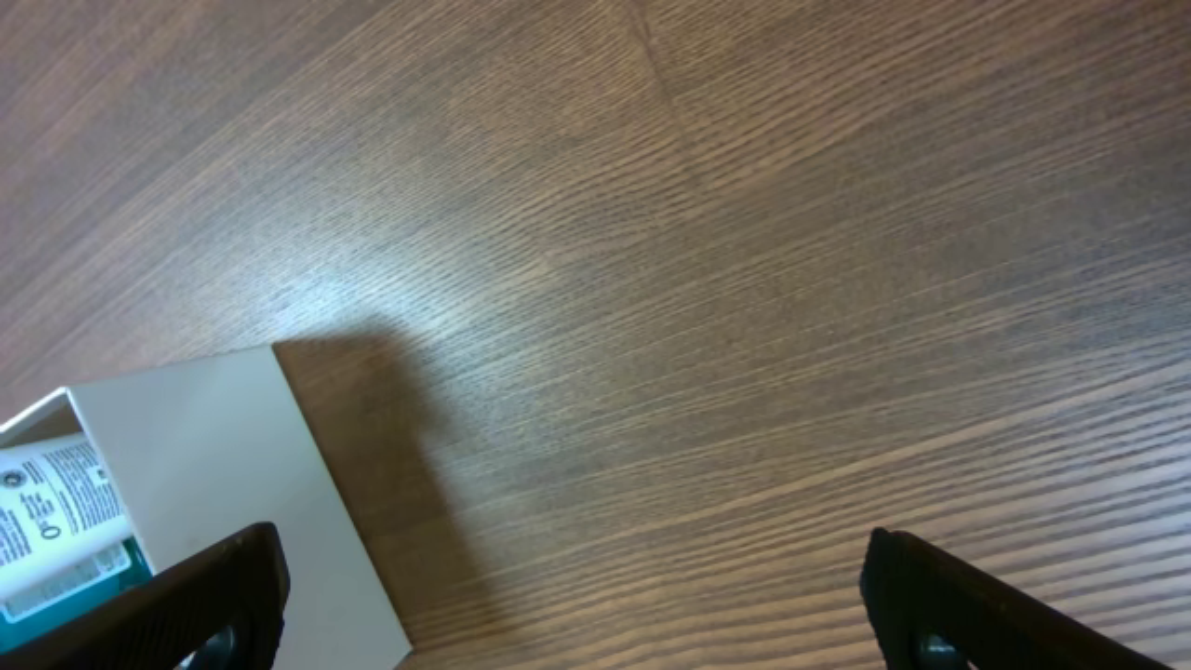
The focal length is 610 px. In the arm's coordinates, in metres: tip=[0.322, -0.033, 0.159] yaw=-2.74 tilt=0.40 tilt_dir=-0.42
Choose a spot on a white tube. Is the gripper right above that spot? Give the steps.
White tube: pixel (64, 520)
Spot straight below the gripper: (704, 363)
Offset right in the image ≈ -0.244 m
Offset up in the image ≈ -0.063 m
Image right, in the arm's axes = (cos(yaw), sin(yaw)) = (cos(-2.74), sin(-2.74)) = (-0.920, -0.391)
Image up, in the arm's axes = (-sin(yaw), cos(yaw)) = (0.391, -0.920)
Move = offset right · image right + offset up · image up = -0.244 · (-0.920, -0.391) + (-0.063) · (0.391, -0.920) = (0.200, 0.153) m
Goal = tip + move = (0.322, -0.033) + (0.200, 0.153) = (0.522, 0.120) m
Distance to move = √(0.200² + 0.153²) = 0.252 m
Lined up (within 0.02 m)? 0.252 ≥ 0.02, so no
